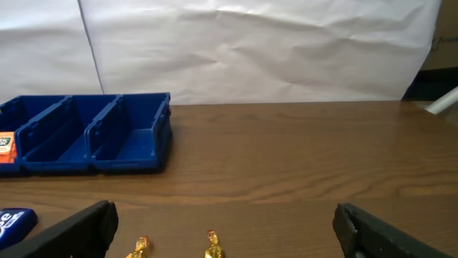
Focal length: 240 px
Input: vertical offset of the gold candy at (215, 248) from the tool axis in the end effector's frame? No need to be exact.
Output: 0.16 m down
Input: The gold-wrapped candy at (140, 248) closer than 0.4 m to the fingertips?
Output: Yep
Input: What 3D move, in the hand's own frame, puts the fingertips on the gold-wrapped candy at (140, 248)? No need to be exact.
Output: 0.10 m left; 0.16 m down; 0.09 m forward
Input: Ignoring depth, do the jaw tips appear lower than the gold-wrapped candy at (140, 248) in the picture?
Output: Nope
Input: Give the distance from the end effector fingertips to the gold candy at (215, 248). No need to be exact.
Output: 0.18 m
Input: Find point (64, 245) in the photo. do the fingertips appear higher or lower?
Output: Higher
